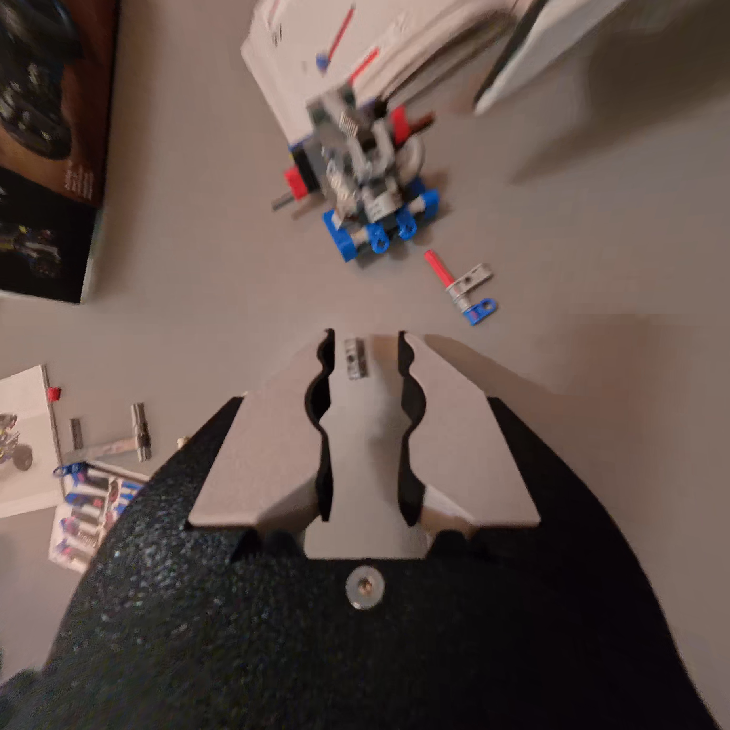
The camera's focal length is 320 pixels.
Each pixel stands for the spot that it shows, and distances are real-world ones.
Pixel x=225, y=296 and pixel x=218, y=443 are sixteen centimetres apart.
Pixel x=319, y=237 lies at roughly twenty centimetres from the camera.
As the crow flies, pixel x=289, y=312 to pixel x=291, y=86 is fourteen centimetres.
